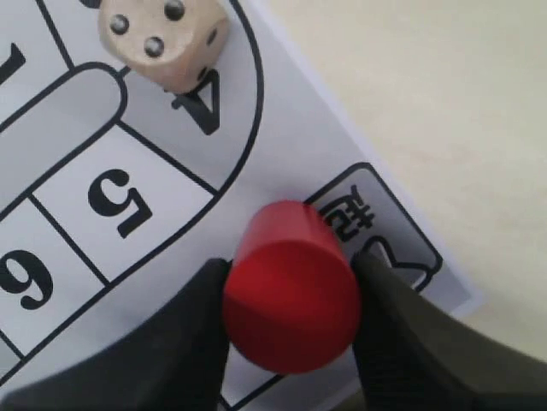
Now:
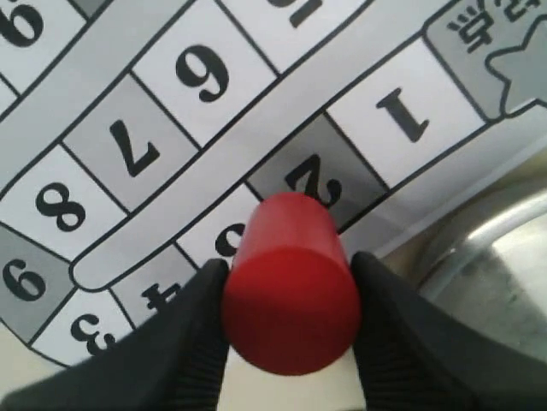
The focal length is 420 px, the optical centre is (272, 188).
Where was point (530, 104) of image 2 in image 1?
hidden
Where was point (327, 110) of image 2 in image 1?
hidden
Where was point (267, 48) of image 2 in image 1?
[93, 258]
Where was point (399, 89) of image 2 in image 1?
hidden
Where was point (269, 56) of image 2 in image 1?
[95, 267]
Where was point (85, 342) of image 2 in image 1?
out of view
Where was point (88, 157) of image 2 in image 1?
out of view
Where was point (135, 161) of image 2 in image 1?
out of view
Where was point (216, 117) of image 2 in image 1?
[38, 327]
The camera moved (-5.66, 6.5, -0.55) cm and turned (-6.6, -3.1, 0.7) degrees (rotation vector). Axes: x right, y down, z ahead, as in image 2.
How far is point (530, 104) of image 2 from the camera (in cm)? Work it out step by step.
Match in image 1: hidden, so can't triangulate
Estimated depth ≈ 16.7 cm
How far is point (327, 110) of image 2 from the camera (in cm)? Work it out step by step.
Match in image 1: hidden, so can't triangulate
Estimated depth ≈ 17.4 cm
